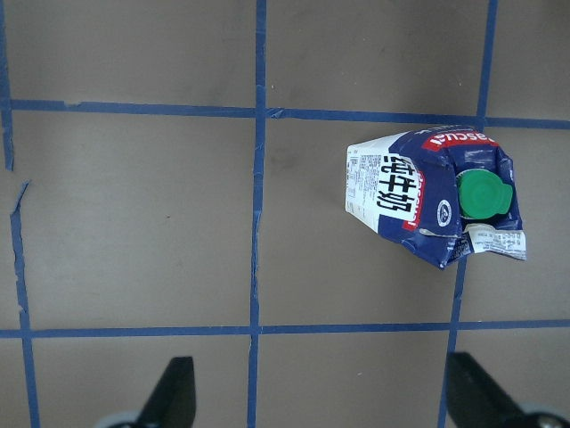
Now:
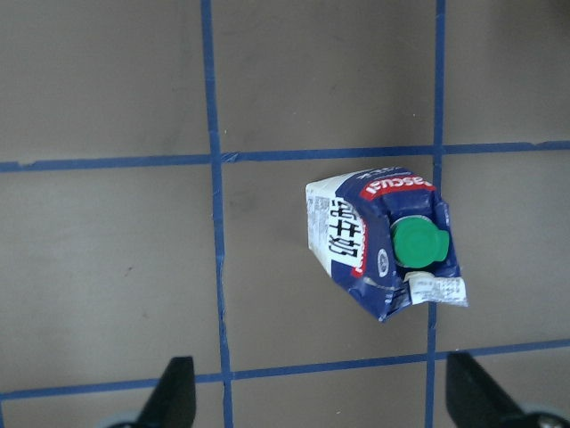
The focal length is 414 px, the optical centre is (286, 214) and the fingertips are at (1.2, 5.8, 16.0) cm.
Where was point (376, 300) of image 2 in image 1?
[435, 248]
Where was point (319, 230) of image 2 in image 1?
[364, 188]
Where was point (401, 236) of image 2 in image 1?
[466, 187]
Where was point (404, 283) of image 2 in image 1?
[464, 234]
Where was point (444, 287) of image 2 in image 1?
[505, 239]
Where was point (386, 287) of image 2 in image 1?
[447, 236]
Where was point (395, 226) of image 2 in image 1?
[460, 177]
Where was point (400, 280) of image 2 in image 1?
[461, 230]
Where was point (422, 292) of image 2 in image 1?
[483, 242]
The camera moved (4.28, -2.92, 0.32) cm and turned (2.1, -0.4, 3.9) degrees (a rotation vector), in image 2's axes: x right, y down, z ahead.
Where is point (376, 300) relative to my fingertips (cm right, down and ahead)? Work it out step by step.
Same point in image 1: (435, 248)
Lens distortion: small
Corrected for the turn = (435, 248) rotated by (-2.1, 0.4, -3.9) degrees = (441, 253)
Disparity in x = 441 − 376 = 65 px
Pixels from centre = 441 − 286 = 155 px
Depth = (focal length × move right − pixels from centre × move ahead) / disparity = (414 × 4.28 − 155 × 0.32) / 65 = (1771.92 − 49.6) / 65 = 1722.32 / 65 = 26.5 cm
Right of the camera = (x − centre x) × depth / focal length = (376 − 286) × 26.5 / 414 = 5.8 cm
Down from the camera = (y − centre y) × depth / focal length = (300 − 214) × 26.5 / 414 = 5.5 cm
From the fingertips = (right, down, depth) − fingertips = (5.8, 5.5, 26.5) − (1.2, 5.8, 16.0) = (4.6, -0.3, 10.5) cm
If I closed now, would that point be between the fingertips? no
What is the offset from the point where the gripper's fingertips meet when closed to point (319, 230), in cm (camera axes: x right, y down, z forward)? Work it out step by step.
Same point in image 1: (364, 188)
Lens distortion: small
Corrected for the turn = (364, 188) rotated by (-2.1, 0.4, -3.9) degrees = (365, 198)
Disparity in x = 365 − 319 = 46 px
Pixels from centre = 365 − 286 = 79 px
Depth = (focal length × move right − pixels from centre × move ahead) / disparity = (414 × 4.28 − 79 × 0.32) / 46 = (1771.92 − 25.28) / 46 = 1746.64 / 46 = 38.0 cm
Right of the camera = (x − centre x) × depth / focal length = (319 − 286) × 38.0 / 414 = 3.0 cm
Down from the camera = (y − centre y) × depth / focal length = (230 − 214) × 38.0 / 414 = 1.5 cm
From the fingertips = (right, down, depth) − fingertips = (3.0, 1.5, 38.0) − (1.2, 5.8, 16.0) = (1.8, -4.3, 22.0) cm
If I closed now, would that point be between the fingertips? no
